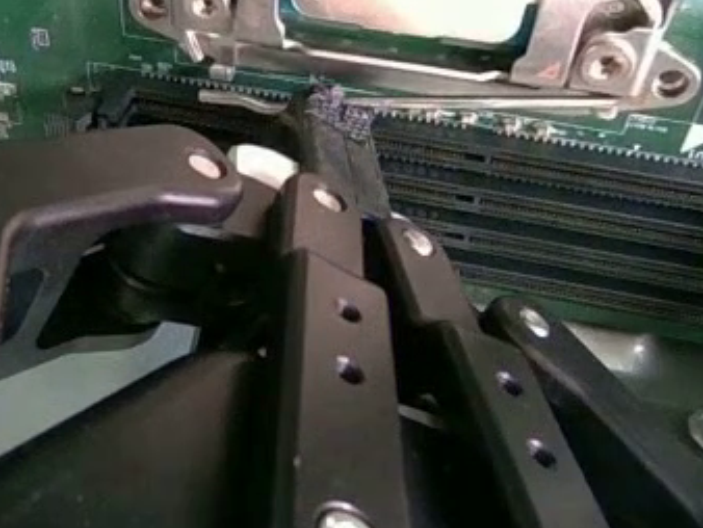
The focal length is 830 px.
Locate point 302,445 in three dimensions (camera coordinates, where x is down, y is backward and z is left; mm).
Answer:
(15, -72, 4)

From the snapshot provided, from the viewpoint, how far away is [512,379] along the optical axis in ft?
0.330

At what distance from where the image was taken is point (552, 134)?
15.7 centimetres

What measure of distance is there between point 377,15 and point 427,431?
0.073m

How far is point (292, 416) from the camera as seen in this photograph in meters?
0.075

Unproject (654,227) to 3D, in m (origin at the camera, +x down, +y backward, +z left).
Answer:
(-0.007, -0.167, -0.058)

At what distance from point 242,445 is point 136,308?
0.135 ft

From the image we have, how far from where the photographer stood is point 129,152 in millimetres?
104

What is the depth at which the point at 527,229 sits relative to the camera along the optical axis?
6.82 inches

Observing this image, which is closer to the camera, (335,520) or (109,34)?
(335,520)

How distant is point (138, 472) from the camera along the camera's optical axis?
70mm

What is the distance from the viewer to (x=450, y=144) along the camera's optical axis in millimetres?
159

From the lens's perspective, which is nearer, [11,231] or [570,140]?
[11,231]

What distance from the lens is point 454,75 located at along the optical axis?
14.5 centimetres

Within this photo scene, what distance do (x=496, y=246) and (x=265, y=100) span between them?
5.8 cm

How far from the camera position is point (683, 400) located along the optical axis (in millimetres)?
185

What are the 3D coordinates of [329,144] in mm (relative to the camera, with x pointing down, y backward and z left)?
(-20, -138, 4)

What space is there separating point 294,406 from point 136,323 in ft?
0.153

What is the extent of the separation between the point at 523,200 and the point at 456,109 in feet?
0.079

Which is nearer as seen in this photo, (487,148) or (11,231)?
(11,231)

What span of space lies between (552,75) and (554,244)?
43 millimetres

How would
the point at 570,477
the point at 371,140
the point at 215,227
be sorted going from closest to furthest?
the point at 570,477
the point at 215,227
the point at 371,140

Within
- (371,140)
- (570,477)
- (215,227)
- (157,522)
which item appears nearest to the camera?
(157,522)
